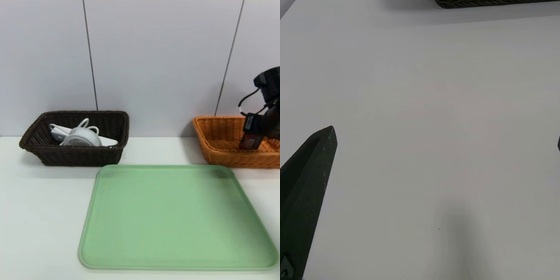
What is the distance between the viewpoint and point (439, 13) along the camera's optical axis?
437 millimetres

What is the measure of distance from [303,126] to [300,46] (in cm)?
17.4

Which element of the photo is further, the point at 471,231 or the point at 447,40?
the point at 447,40

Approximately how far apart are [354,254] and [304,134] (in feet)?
0.431

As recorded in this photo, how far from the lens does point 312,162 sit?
97 millimetres

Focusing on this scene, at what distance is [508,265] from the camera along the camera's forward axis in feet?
0.571

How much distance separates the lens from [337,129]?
276mm

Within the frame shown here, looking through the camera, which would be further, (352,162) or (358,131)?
(358,131)

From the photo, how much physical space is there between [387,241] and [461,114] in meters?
0.134

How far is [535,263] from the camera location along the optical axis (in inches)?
6.81

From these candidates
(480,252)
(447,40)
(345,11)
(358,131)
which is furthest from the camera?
(345,11)

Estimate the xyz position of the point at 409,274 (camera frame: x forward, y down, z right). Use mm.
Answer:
(177, 79, -6)

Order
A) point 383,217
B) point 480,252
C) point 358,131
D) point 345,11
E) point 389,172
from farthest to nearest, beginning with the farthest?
point 345,11 → point 358,131 → point 389,172 → point 383,217 → point 480,252

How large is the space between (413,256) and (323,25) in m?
0.382

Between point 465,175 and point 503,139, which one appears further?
point 503,139

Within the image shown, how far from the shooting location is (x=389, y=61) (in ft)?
1.159

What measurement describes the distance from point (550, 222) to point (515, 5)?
346mm

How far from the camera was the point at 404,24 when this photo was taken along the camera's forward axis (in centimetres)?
42.0

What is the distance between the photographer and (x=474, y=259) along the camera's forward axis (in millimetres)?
179

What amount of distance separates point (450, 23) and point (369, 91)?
0.569 feet

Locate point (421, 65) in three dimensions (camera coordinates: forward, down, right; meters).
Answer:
(0.341, -0.084, 0.002)

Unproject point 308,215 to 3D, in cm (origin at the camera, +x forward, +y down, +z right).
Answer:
(9.0, 2.2, -3.3)

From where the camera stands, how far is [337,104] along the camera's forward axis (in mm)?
305
